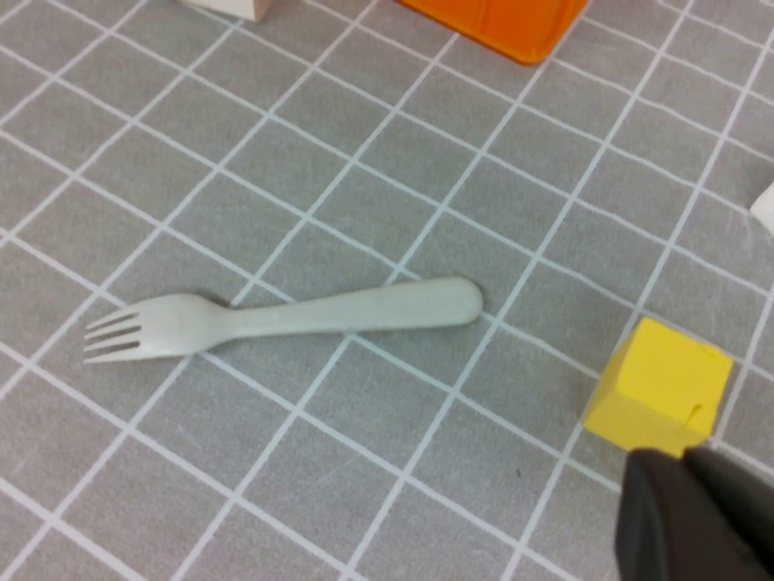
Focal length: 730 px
If this photo were rotated 180 degrees, would the yellow cube at <659, 387> end up left of centre? yes
To tow the yellow cube at <659, 387> farther from the handle, which way should the robot drag it, left or right? right
